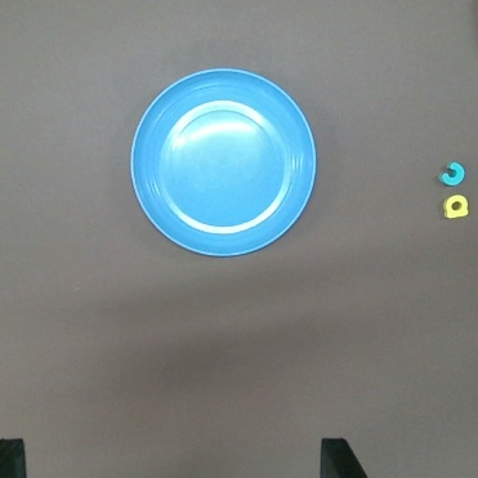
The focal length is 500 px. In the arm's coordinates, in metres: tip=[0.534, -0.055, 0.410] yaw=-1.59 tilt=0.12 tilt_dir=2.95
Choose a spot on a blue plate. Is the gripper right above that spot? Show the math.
Blue plate: pixel (224, 161)
Going straight down, the gripper lands at: (204, 242)
Error right in the picture ≈ 0.025 m
Error up in the picture ≈ 0.088 m
Picture right, in the arm's axes = (cos(yaw), sin(yaw)) = (cos(-1.59), sin(-1.59)) = (-0.019, -1.000)
Picture up, in the arm's axes = (-sin(yaw), cos(yaw)) = (1.000, -0.019)
Move = error right · picture right + error up · picture up = 0.025 · (-0.019, -1.000) + 0.088 · (1.000, -0.019) = (0.088, -0.027) m
Target = tip + move = (0.534, -0.055) + (0.088, -0.027) = (0.622, -0.082) m
Length of the move = √(0.088² + (-0.027)²) = 0.092 m
Lined up (within 0.02 m)? 0.092 ≥ 0.02, so no
